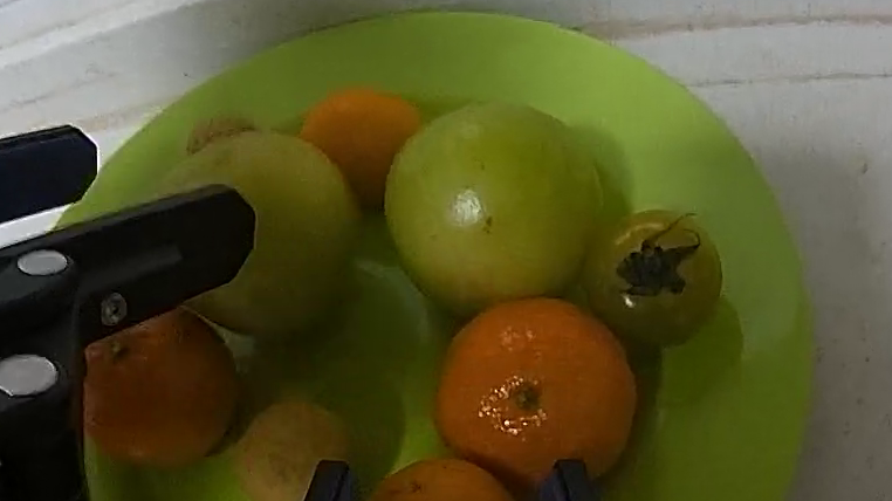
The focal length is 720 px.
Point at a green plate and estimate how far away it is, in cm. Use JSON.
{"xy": [702, 477], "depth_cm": 13.5}
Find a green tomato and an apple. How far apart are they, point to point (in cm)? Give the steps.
Green tomato: pixel (650, 276), depth ≈ 13.8 cm
Apple: pixel (494, 192), depth ≈ 14.6 cm
Difference in the image plane ≈ 3.5 cm
Depth difference = 14.6 - 13.8 = 0.8 cm
Total distance = √(difference in the image plane² + depth difference²) = √(3.5² + 0.8²) = 3.6 cm
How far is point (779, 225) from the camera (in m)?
0.16
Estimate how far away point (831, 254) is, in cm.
17.4
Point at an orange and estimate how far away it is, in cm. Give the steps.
Position in the image: (533, 377)
Edges: (453, 339), (624, 448)
Size in the image = √((624 - 453)² + (448 - 339)²) = 203 px
Actual size ≈ 3.9 cm
Depth = focal length · actual size / size in the image = 720 · 3.9 / 203 = 13.8 cm
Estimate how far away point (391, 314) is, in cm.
18.4
